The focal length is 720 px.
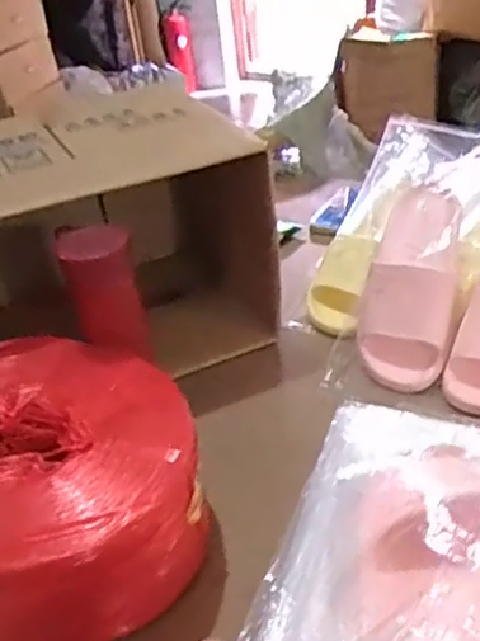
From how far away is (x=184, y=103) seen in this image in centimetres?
88.0

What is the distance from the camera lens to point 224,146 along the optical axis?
0.928 m

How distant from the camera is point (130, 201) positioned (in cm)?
97.0

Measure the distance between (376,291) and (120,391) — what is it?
32.2 centimetres

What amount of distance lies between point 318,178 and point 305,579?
1013 millimetres

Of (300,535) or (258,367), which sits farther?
(258,367)

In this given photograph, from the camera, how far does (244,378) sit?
88.5 centimetres

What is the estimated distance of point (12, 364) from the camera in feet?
2.231

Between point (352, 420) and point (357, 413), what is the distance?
11 mm

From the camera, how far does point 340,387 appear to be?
2.580 ft

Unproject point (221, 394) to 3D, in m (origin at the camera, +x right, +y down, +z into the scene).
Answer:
(-0.022, 0.092, 0.884)

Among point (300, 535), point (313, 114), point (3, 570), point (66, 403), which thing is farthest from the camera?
point (313, 114)

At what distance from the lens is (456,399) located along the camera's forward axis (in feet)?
2.475

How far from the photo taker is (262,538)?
24.72 inches

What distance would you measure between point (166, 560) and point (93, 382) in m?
0.172

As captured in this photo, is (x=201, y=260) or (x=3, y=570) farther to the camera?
(x=201, y=260)

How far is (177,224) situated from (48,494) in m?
0.565

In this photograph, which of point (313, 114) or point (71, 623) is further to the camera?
point (313, 114)

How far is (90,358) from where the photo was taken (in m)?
0.682

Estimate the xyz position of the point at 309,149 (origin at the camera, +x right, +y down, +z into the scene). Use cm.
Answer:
(13.4, -32.5, 140.4)

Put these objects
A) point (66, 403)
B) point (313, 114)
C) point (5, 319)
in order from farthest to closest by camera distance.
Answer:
1. point (313, 114)
2. point (5, 319)
3. point (66, 403)

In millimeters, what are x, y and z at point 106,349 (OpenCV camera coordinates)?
(-126, 29, 692)

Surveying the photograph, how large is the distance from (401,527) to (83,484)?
0.793 feet
